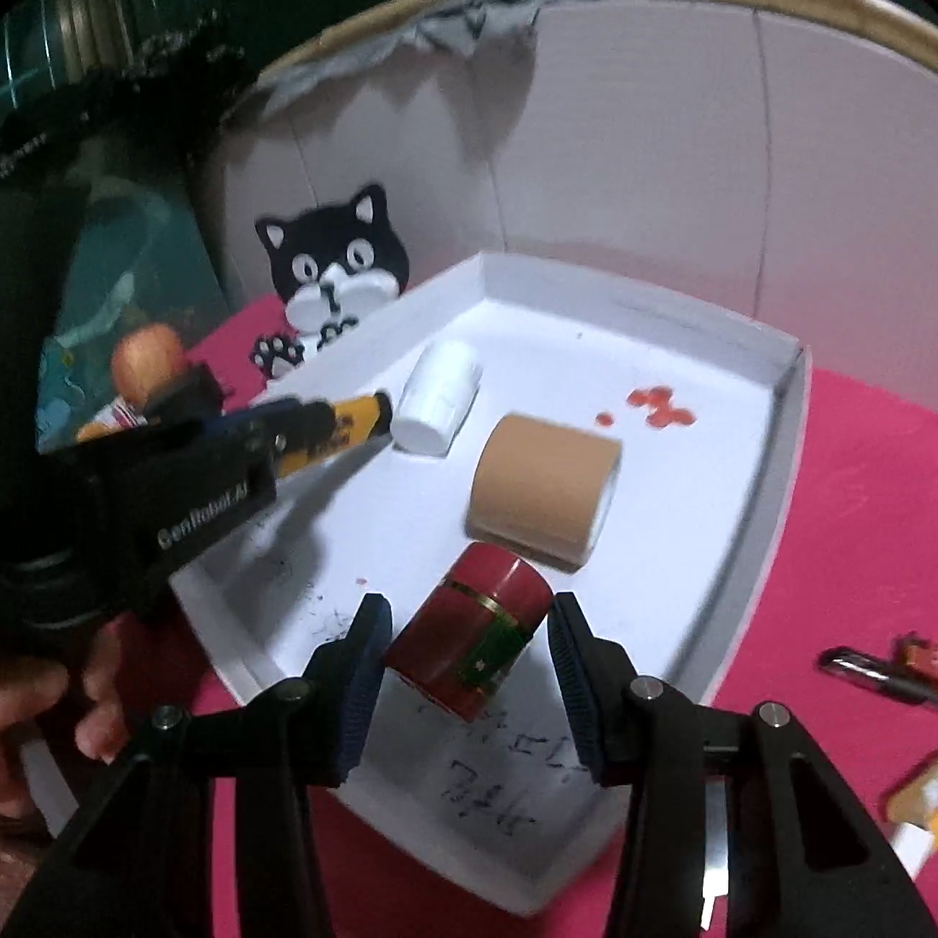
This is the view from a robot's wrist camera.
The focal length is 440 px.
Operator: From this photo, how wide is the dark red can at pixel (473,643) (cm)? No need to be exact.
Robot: It measures about 3 cm.
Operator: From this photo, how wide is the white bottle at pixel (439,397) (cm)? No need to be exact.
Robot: It measures about 4 cm.
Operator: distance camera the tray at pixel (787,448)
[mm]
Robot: The depth is 167 mm.
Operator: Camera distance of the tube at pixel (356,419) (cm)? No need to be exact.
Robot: Estimated at 20 cm.
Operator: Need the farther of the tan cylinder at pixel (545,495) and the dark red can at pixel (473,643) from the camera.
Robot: The tan cylinder is further away.
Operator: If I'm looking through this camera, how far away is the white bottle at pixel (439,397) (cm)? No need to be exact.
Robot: Roughly 22 cm from the viewpoint.
